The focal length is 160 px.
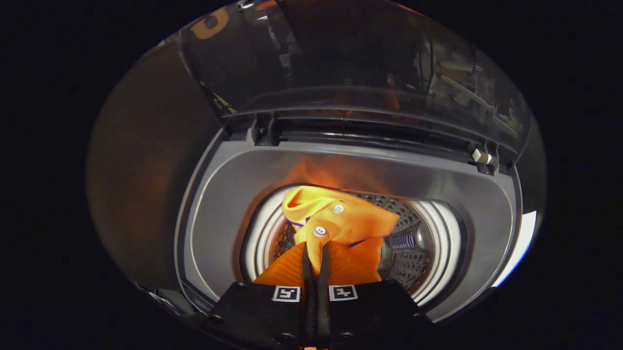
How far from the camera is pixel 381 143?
12.5cm

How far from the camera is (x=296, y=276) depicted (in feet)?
0.269

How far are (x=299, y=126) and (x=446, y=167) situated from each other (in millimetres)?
138

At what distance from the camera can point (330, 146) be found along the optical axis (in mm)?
127

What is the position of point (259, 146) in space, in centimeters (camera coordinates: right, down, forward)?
(-5.3, -3.7, 13.8)

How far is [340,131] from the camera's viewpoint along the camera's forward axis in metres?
0.134

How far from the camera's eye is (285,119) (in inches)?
5.32

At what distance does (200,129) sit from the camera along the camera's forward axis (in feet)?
0.582

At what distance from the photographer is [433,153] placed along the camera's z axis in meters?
0.109

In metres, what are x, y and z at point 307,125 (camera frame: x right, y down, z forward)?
(-0.008, -0.058, 0.137)

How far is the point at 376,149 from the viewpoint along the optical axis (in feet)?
0.393

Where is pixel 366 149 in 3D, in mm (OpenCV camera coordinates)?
(40, -29, 121)

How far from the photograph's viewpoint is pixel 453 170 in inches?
3.84
